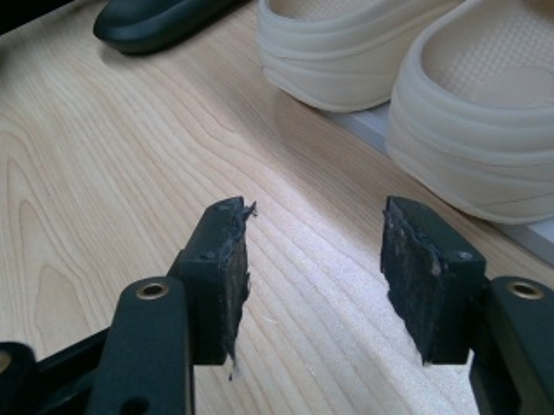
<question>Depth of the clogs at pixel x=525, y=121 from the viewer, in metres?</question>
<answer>0.116 metres</answer>
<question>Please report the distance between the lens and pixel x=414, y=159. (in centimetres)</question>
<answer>14.7 centimetres</answer>
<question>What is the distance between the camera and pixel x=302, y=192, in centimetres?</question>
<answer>19.5 centimetres</answer>
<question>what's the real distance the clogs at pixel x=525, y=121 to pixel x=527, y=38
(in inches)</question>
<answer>3.1 inches</answer>
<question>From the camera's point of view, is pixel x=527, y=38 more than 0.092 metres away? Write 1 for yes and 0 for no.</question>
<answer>1</answer>
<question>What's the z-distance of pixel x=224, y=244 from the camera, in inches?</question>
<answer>3.2 inches</answer>
